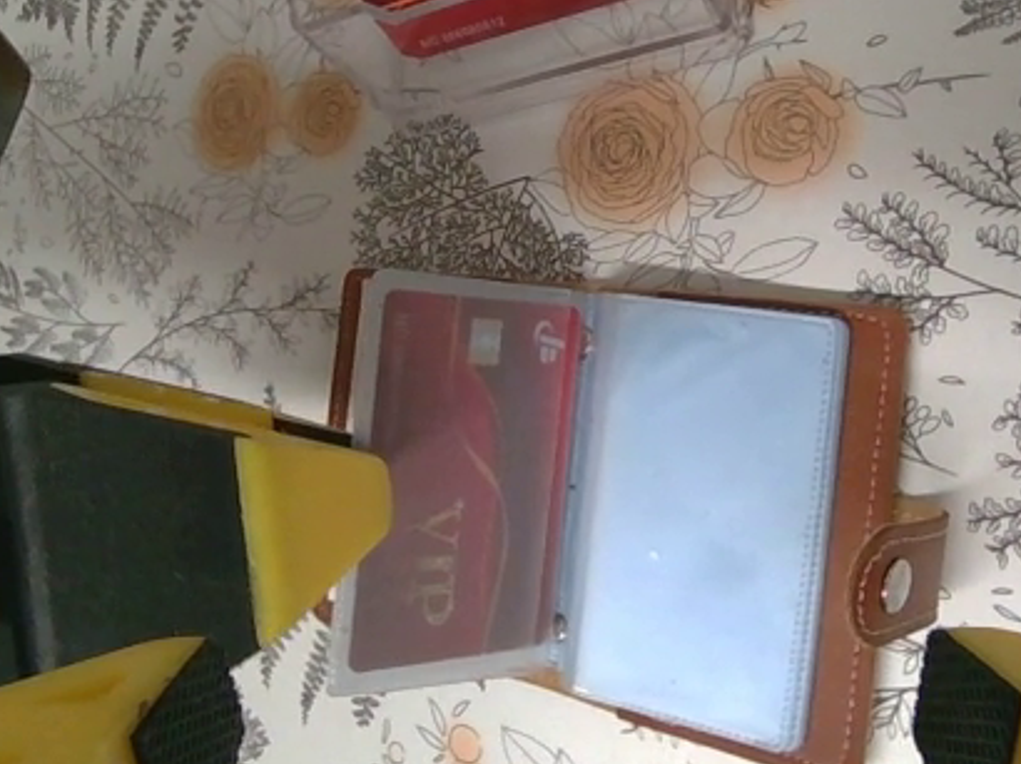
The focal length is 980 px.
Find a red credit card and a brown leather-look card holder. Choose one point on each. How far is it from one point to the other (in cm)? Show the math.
Red credit card: pixel (474, 389), depth ≈ 22.0 cm
Brown leather-look card holder: pixel (885, 546), depth ≈ 17.5 cm
Gap in the image plane ≈ 8.2 cm
Depth gap = 22.0 − 17.5 = 4.5 cm
Total distance = √(gap in the image plane² + depth gap²) = √(8.2² + 4.5²) = 9.4 cm
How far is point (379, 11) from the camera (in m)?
0.236
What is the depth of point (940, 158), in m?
0.211
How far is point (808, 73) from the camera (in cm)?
22.7
